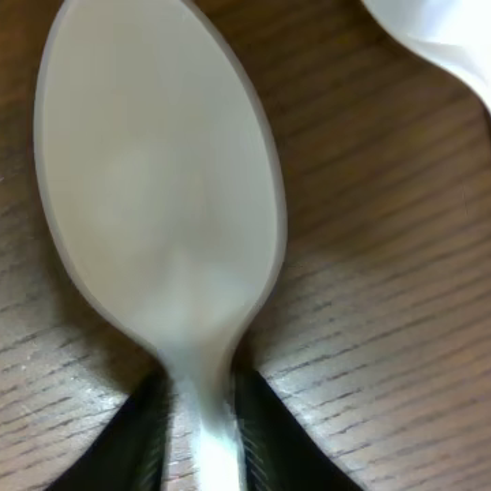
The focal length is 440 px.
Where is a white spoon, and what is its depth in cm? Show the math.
Pixel: (160, 176)
Endpoints: (62, 255), (284, 229)
Size in pixels = √((284 − 62)² + (255 − 229)²) = 224 px
Physical size ≈ 4.3 cm
Depth = focal length × physical size ÷ size in pixels = 440 × 4.3 ÷ 224 = 8.4 cm
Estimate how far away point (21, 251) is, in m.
0.086
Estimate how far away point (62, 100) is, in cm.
7.7
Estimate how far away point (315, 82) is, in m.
0.077
